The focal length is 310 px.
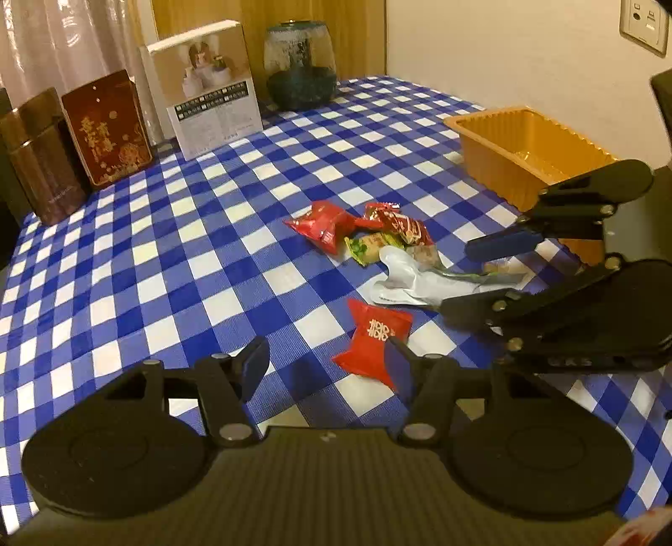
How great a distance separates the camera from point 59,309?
23.2 centimetres

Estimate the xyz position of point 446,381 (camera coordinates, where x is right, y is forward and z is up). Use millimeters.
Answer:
(33, 79, -33)

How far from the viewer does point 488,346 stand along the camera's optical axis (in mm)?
192

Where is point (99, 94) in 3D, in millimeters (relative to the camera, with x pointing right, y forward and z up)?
(-313, 298, 235)

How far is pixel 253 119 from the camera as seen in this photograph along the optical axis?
43.6 cm

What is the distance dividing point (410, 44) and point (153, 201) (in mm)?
623

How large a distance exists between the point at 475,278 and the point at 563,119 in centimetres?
42.6

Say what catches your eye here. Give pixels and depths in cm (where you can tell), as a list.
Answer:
- orange tray (516, 142): 36.7 cm
- glass jar (300, 65)
- brown canister (42, 155)
- red tin box (107, 130): 33.8 cm
- white carton (209, 84): 36.3 cm
- blue checked tablecloth (201, 261): 27.0 cm

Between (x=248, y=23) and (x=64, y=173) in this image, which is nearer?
(x=64, y=173)

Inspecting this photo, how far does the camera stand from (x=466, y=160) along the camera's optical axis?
31.9 centimetres

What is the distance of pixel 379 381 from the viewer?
0.186 m

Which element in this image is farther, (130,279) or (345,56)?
(345,56)

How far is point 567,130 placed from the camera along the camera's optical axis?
0.312 m

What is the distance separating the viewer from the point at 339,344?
207 millimetres

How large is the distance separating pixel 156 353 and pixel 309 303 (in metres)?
0.124

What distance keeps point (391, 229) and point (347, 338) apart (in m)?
0.096

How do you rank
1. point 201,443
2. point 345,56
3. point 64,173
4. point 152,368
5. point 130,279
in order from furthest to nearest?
point 345,56, point 64,173, point 130,279, point 152,368, point 201,443

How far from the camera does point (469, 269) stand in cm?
24.1
